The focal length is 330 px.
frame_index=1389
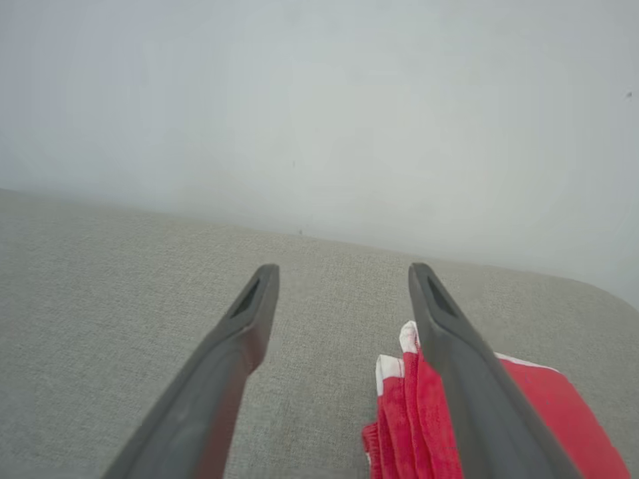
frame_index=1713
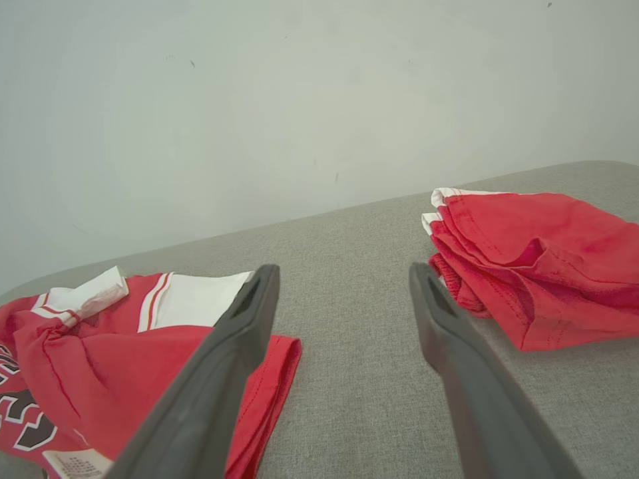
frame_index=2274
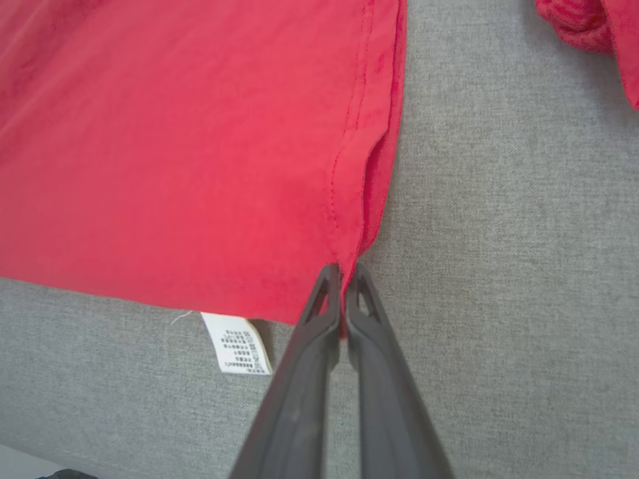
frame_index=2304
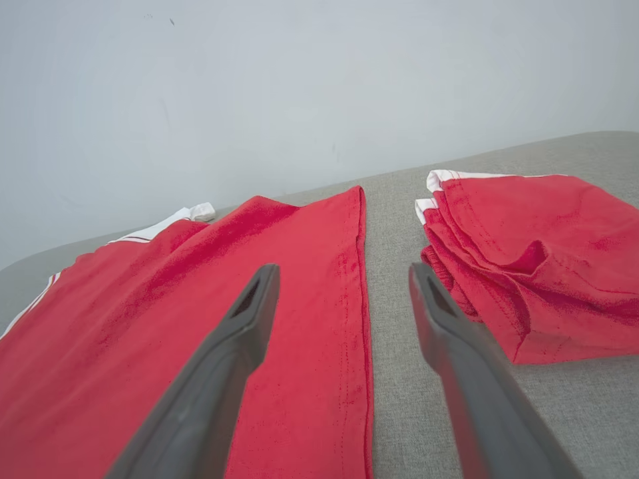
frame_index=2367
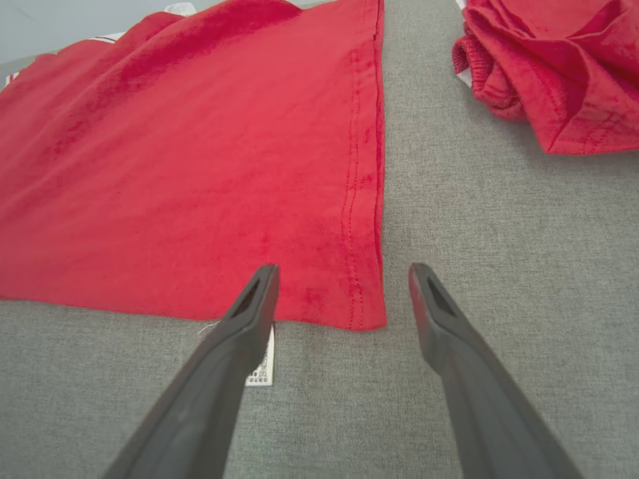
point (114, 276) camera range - 19.7 cm
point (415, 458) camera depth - 13.2 cm
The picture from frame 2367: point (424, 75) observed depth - 22.4 cm
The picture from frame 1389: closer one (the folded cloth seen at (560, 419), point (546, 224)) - the folded cloth seen at (560, 419)
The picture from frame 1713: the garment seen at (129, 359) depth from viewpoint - 25.8 cm
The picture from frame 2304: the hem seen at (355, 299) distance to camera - 25.3 cm
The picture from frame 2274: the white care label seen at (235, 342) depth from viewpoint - 14.5 cm
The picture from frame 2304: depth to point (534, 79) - 47.0 cm
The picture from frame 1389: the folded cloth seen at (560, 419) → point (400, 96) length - 38.0 cm
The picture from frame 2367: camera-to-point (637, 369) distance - 12.1 cm
